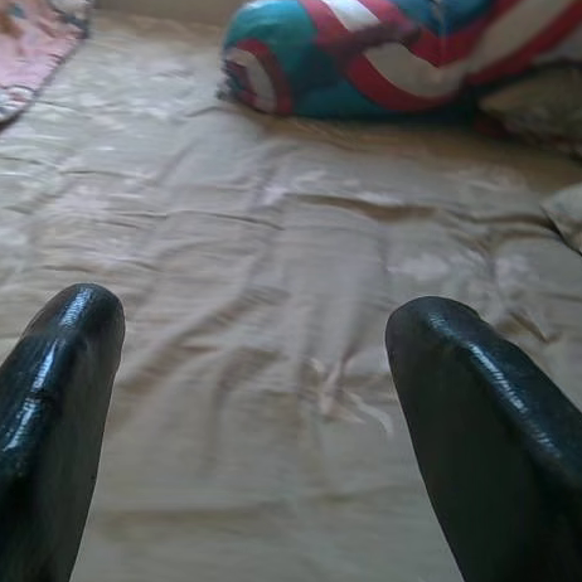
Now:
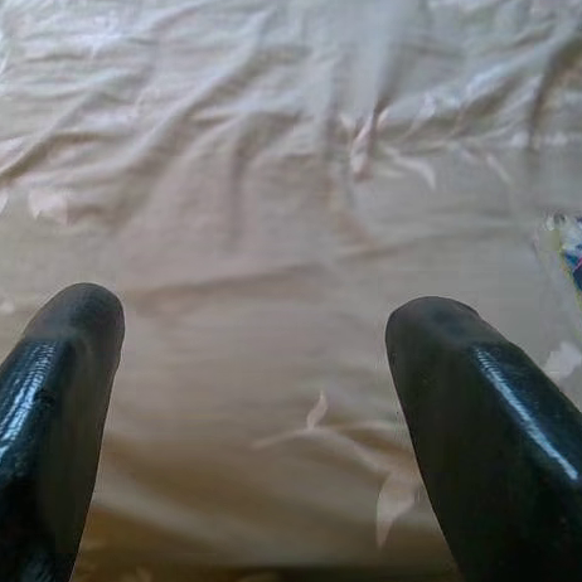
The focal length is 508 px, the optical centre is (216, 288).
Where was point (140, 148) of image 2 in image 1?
[132, 364]
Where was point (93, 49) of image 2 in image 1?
[105, 266]
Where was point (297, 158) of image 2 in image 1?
[272, 394]
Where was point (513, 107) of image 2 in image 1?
hidden
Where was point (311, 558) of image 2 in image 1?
out of view
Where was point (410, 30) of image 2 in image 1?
[373, 291]
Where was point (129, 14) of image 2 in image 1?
[139, 240]
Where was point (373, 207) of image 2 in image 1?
[337, 451]
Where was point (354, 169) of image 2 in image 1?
[322, 411]
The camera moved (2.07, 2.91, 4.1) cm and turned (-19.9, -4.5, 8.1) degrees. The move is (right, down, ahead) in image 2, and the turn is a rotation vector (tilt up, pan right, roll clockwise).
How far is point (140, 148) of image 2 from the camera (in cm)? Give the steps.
Same point in image 1: (132, 364)
Lens distortion: small
With the camera's turn undone = (132, 364) rotated by (19.9, 4.5, -8.1) degrees = (171, 195)
Shift in y = 195 - 148 = 47 px
Pixels from centre = 195 - 288 = -93 px
Depth = (focal length × move down - pixels from centre × move ahead) / shift = (508 × 2.91 - (-93) × 4.1) / 47 = (1478.28 - (-381.3)) / 47 = 1859.58 / 47 = 39.6 cm
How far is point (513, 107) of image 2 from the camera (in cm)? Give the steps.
Same point in image 1: hidden, so can't triangulate
Depth by eye ≈ 40.8 cm
